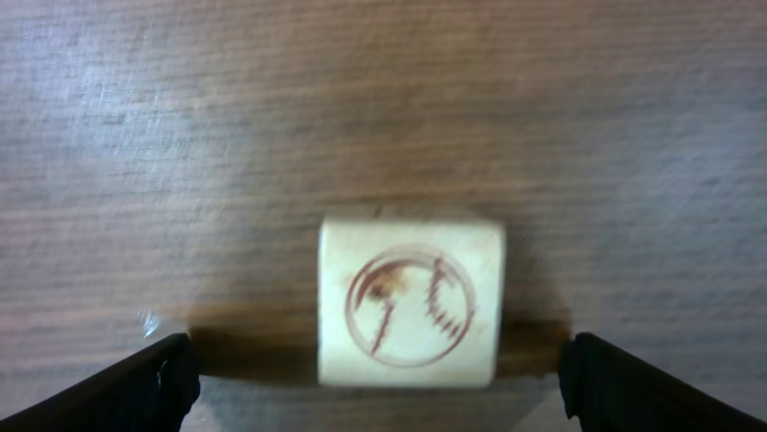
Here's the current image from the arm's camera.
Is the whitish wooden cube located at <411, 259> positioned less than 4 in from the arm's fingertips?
yes
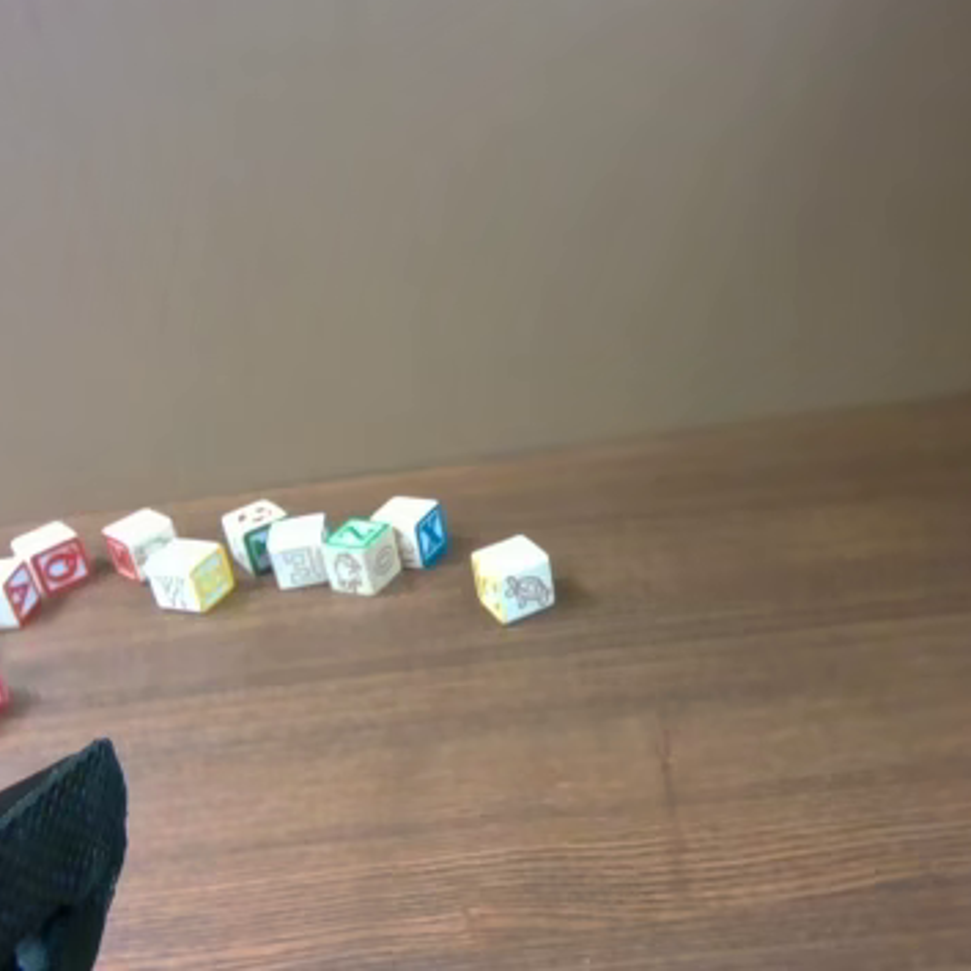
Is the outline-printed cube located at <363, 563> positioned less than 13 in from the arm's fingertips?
no
